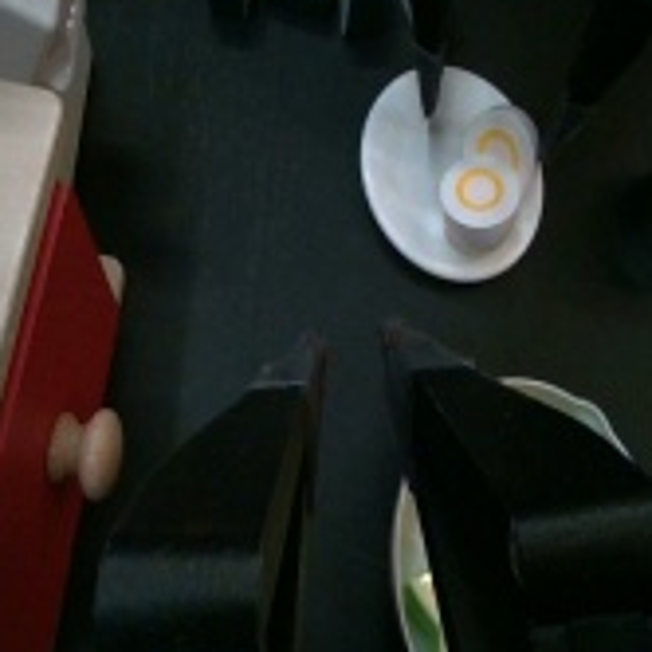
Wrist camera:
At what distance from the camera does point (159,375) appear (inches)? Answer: 10.8
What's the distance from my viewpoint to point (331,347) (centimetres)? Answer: 28.5
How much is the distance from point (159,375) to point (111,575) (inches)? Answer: 8.2
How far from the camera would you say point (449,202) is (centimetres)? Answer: 28.6
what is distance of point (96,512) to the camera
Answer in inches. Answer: 10.1
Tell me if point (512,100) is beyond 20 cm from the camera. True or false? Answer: True
